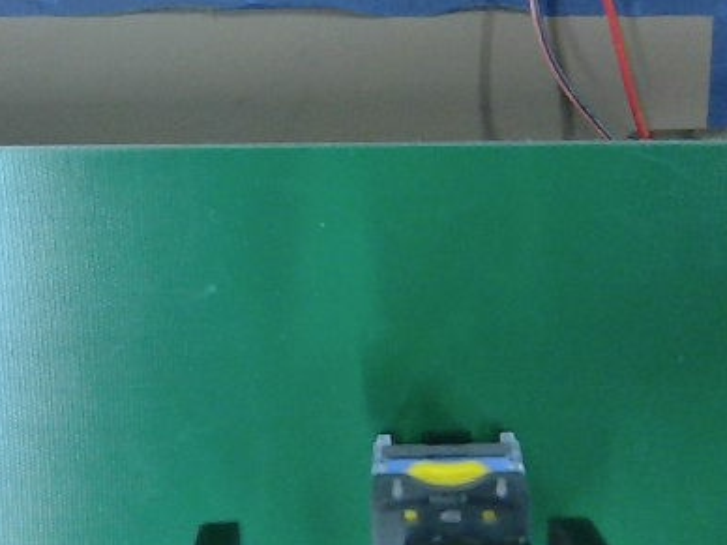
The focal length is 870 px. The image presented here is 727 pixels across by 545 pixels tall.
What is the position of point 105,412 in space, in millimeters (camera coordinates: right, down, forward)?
(-57, 31, 192)

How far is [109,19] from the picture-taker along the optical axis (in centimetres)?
24.3

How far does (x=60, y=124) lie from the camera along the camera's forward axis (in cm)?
24.7

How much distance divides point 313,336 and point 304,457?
2.8 centimetres

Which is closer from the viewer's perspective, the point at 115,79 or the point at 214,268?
the point at 214,268

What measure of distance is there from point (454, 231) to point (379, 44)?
0.083 metres

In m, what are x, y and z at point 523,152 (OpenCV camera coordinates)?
(0.034, -0.025, 0.183)

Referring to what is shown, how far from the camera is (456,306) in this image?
0.618 ft

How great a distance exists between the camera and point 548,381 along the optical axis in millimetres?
191

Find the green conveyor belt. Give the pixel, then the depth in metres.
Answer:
[102, 364], 0.190 metres

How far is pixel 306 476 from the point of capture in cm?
19.4

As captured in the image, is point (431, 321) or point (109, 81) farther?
point (109, 81)

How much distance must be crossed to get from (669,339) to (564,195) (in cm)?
3.9

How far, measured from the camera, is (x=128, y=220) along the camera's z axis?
0.185m

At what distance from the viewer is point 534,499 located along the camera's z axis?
0.195 metres

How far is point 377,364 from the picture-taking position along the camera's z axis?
7.50 inches

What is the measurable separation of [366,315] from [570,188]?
5.1 cm
